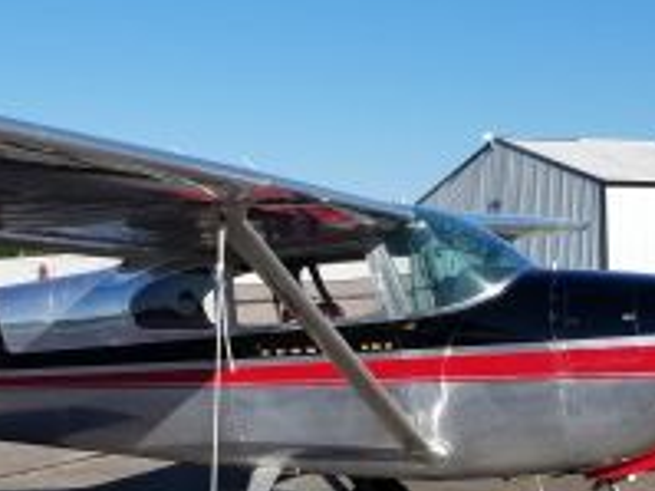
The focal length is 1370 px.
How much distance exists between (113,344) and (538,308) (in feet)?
9.83

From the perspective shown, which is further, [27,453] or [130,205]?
[27,453]

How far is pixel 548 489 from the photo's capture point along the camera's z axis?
13180mm

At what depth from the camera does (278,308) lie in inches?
357

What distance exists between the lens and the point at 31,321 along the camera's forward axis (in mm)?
9850

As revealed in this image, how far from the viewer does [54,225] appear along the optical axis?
8.28 m

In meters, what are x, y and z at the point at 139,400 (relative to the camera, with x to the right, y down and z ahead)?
(-1.31, 1.08, 9.46)

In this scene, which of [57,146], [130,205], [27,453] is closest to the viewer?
[57,146]

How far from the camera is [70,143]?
639 cm

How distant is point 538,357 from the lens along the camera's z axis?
27.7 feet

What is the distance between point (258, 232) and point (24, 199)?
1.66m

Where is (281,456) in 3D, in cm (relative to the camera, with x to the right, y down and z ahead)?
(-31, 138, 893)

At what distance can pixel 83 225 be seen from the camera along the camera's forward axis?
27.4ft

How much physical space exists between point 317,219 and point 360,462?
161 centimetres

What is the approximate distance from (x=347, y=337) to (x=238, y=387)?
82cm

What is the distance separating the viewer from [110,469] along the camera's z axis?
15.5 m

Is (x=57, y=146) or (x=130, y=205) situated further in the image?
(x=130, y=205)

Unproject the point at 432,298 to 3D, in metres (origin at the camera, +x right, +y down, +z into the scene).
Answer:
(0.66, 0.34, 8.78)

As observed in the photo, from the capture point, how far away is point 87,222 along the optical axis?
326 inches

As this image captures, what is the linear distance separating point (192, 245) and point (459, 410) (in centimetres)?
202

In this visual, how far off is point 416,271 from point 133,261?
2010 mm

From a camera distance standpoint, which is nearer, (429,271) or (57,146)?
(57,146)

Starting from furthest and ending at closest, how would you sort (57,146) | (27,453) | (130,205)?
(27,453) > (130,205) > (57,146)
